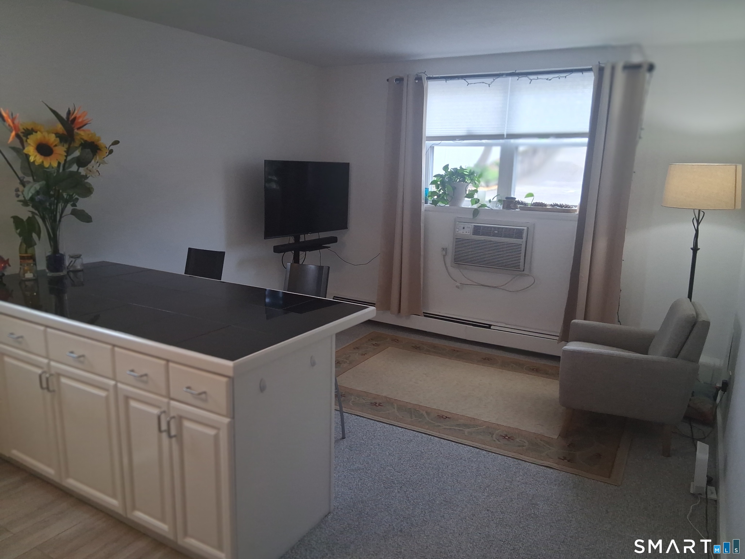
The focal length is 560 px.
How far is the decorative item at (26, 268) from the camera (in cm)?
295.1
